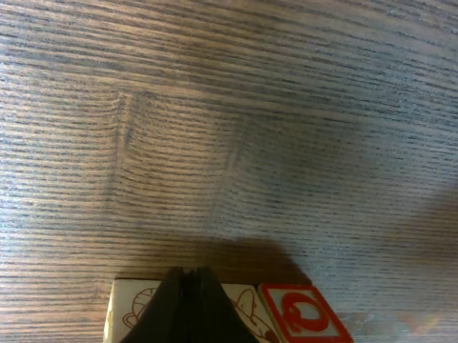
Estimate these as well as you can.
If the hand keeps moving straight where it points, how far until the fingertips are level with the brown drawing near x=134, y=304? A rough figure will do.
Answer:
7 mm.
what correction lines the end effector up with the brown drawing near x=134, y=304? horizontal and vertical
a) right by 20 mm, down by 18 mm
b) left by 20 mm, down by 18 mm
Answer:
b) left by 20 mm, down by 18 mm
Lateral offset, tool tip to the red-marked cube near x=302, y=314?
a) left by 45 mm
b) right by 45 mm
Answer:
b) right by 45 mm
Suppose you drive the end effector forward by 35 mm. Would you still come up short of the red-marked cube near x=302, y=314?
a) Yes
b) No
Answer:
b) No
